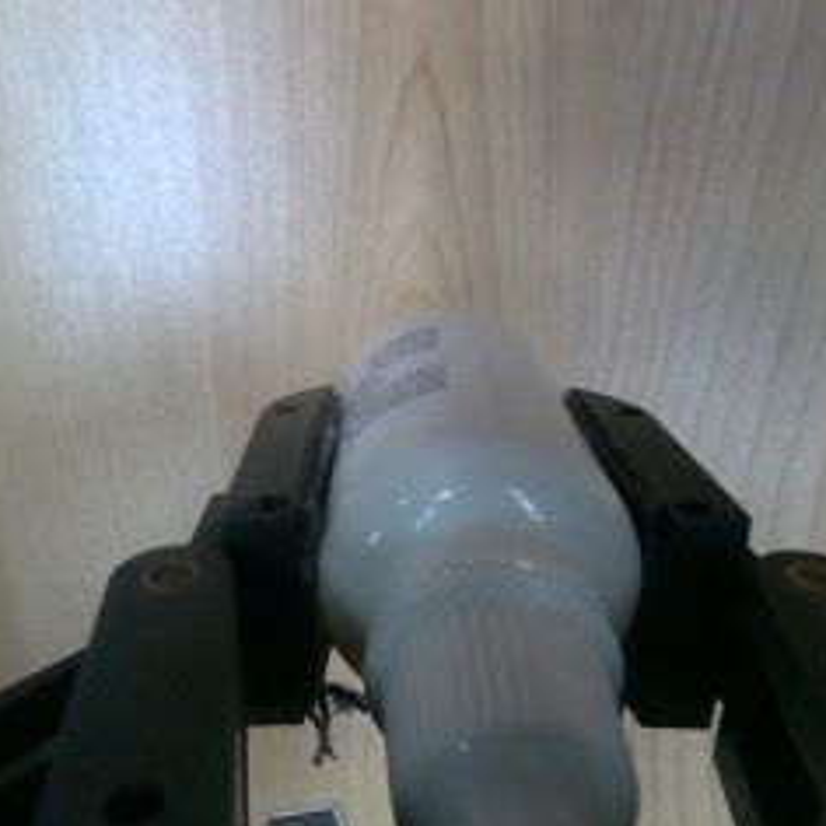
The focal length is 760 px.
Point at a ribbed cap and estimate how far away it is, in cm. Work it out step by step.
Position in the image: (491, 670)
Edge pixels: (380, 719), (618, 713)
Size in pixels = √((618 − 380)² + (719 − 713)²) = 238 px
Physical size ≈ 1.9 cm
Distance = focal length × physical size ÷ size in pixels = 760 × 1.9 ÷ 238 = 6.1 cm
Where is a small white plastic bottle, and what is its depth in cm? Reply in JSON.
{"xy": [481, 568], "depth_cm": 6.8}
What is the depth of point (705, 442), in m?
0.182
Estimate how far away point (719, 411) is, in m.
0.179
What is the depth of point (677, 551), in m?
0.076
